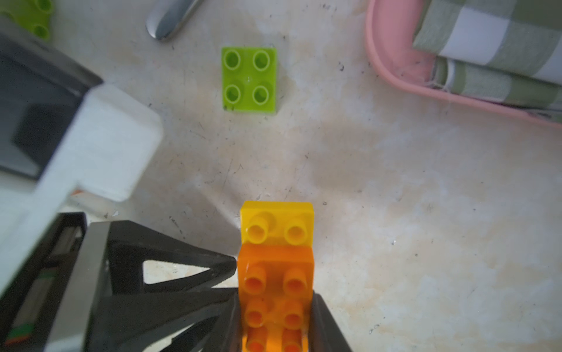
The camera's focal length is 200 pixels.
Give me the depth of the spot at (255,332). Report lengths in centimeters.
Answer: 8.5 cm
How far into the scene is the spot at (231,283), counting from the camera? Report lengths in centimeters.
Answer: 16.3 cm
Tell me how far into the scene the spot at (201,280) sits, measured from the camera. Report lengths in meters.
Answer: 0.142 m
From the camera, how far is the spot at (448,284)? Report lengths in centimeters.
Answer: 15.6 cm
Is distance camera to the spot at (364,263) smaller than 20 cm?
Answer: Yes
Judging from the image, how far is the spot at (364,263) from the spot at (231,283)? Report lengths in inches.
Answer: 4.3 in
